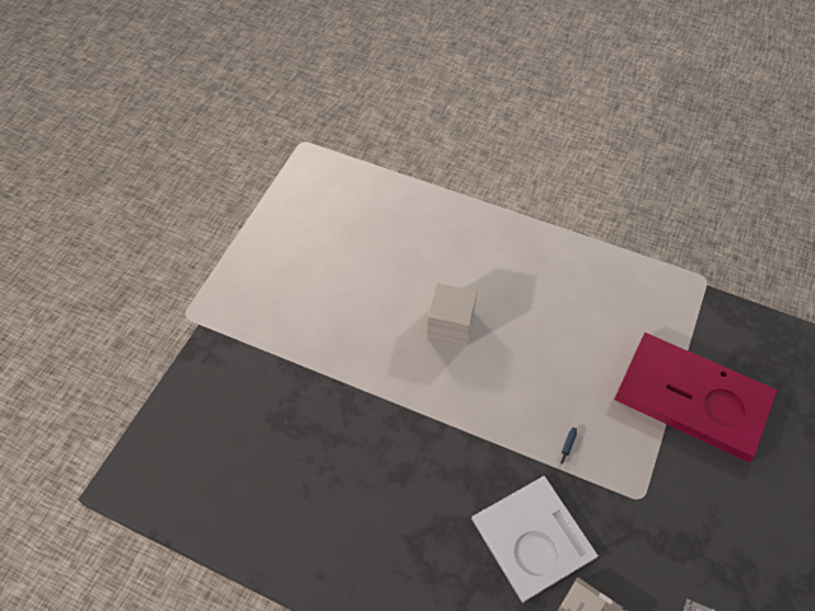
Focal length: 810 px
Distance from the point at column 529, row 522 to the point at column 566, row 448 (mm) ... 100 millimetres
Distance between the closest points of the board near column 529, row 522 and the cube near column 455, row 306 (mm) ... 193 millimetres
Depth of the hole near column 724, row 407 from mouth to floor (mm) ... 5 millimetres
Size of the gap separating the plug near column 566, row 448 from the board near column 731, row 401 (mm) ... 65 millimetres
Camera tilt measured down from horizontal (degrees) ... 59 degrees
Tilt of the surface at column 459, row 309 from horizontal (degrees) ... 0 degrees
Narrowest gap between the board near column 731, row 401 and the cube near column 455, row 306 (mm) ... 193 millimetres
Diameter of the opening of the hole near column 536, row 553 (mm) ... 49 millimetres
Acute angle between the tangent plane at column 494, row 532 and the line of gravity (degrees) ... 90 degrees
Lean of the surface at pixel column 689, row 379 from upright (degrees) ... 90 degrees
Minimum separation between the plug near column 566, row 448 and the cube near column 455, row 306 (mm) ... 166 millimetres
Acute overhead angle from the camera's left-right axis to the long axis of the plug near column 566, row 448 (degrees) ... 66 degrees
